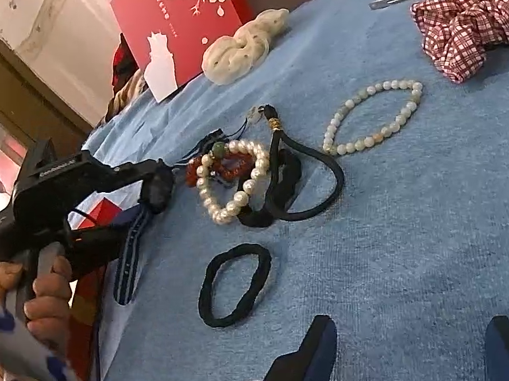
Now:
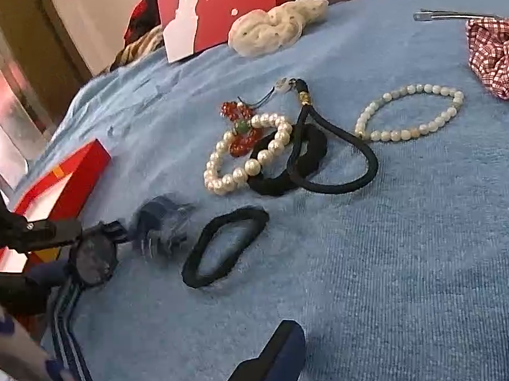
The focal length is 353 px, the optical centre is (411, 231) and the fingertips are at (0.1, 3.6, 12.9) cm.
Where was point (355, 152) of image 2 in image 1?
[326, 169]
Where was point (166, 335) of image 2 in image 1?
[193, 370]
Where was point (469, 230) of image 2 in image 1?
[433, 231]
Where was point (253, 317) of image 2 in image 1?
[261, 345]
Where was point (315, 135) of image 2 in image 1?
[289, 158]
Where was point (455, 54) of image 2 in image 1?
[411, 40]
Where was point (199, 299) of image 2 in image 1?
[216, 334]
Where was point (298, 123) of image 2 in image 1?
[272, 151]
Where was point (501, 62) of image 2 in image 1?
[449, 44]
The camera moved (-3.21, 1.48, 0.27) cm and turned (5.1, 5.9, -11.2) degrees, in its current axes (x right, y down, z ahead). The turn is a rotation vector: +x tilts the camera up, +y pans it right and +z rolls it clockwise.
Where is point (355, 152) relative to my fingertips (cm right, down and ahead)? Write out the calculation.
Match in image 1: (326, 169)
Lens distortion: small
Corrected for the turn = (326, 169) rotated by (-5.1, -5.9, 11.2) degrees = (299, 180)
Parallax in x = 299 - 355 = -56 px
Pixels from centre = 299 - 411 = -112 px
Depth = (focal length × move right - pixels from centre × move ahead) / parallax = (353 × (-3.21) - (-112) × 0.27) / (-56) = (-1133.13 - (-30.24)) / (-56) = -1102.89 / (-56) = 19.7 cm
Right of the camera = (x - centre x) × depth / focal length = (355 - 411) × 19.7 / 353 = -3.1 cm
Down from the camera = (y - centre y) × depth / focal length = (152 - 231) × 19.7 / 353 = -4.4 cm
Offset = (right, down, depth) - fingertips = (-3.1, -4.4, 19.7) - (0.1, 3.6, 12.9) = (-3.2, -8.0, 6.8) cm
If I closed now, would that point be between the fingertips? no
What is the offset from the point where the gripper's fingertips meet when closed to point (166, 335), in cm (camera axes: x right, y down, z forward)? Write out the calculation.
Match in image 1: (193, 370)
Lens distortion: too large to triangulate
Depth by eye ≈ 13.7 cm
Right of the camera ≈ -12.0 cm
Down from the camera ≈ 5.1 cm
Offset = (right, down, depth) - fingertips = (-12.0, 5.1, 13.7) - (0.1, 3.6, 12.9) = (-12.1, 1.5, 0.8) cm
If I closed now, would that point be between the fingertips? no
